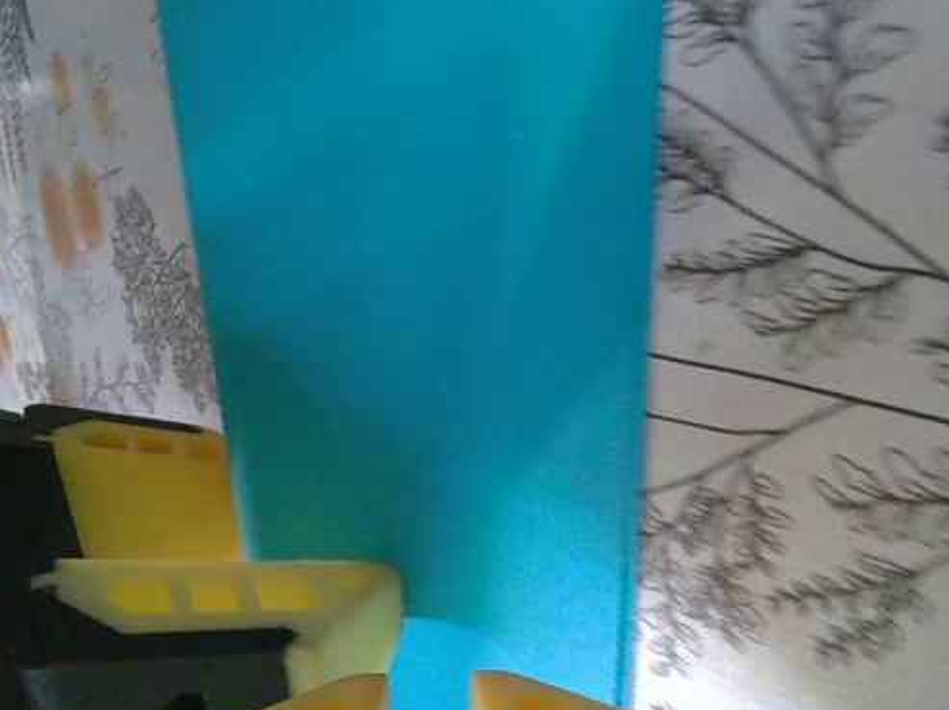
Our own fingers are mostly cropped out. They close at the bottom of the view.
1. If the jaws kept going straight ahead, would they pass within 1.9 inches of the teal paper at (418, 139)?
no
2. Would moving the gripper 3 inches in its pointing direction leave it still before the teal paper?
no
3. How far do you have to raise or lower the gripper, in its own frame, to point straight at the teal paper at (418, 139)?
2.5 inches up
